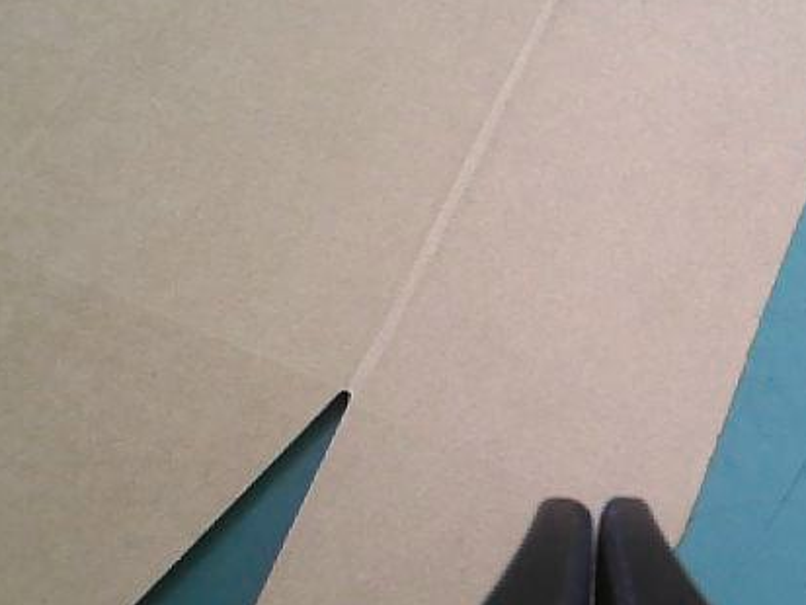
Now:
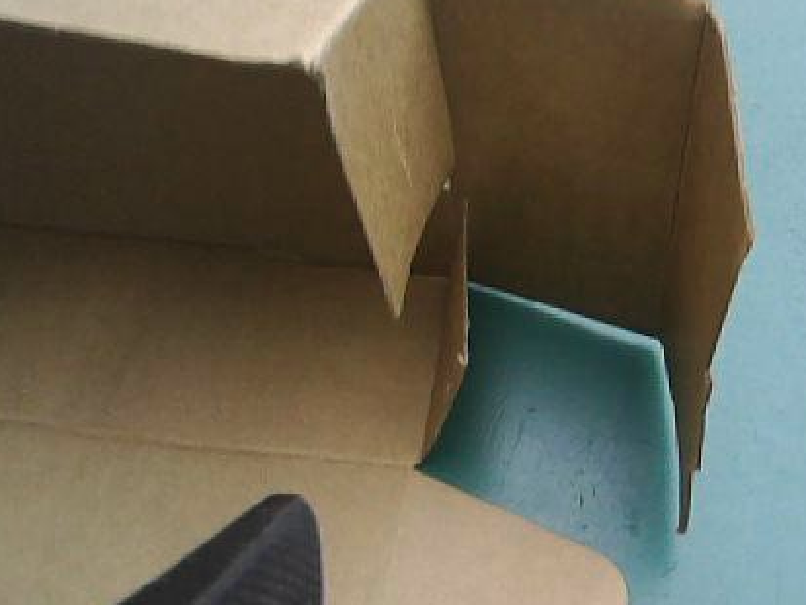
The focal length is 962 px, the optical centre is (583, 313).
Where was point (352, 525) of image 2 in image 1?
[346, 104]
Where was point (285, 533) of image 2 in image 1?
on the gripper
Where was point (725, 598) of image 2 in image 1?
out of view
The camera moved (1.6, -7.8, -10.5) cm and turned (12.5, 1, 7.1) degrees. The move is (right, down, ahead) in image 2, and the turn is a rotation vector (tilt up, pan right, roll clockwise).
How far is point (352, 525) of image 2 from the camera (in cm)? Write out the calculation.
Match in image 1: (346, 104)
Lens distortion: small
Corrected for the turn = (346, 104) rotated by (-12.5, -1, -7.1) degrees = (322, 347)
Parallax in y = 347 - 525 = -178 px
Pixels from centre = 347 - 313 = 34 px
Depth = (focal length × move down - pixels from centre × move ahead) / parallax = (962 × (-7.8) - 34 × (-10.5)) / (-178) = (-7503.6 - (-357)) / (-178) = -7146.6 / (-178) = 40.1 cm
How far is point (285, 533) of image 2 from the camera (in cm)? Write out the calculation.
Match in image 1: it moves with the camera, so can't triangulate
Estimated depth ≈ 10.8 cm
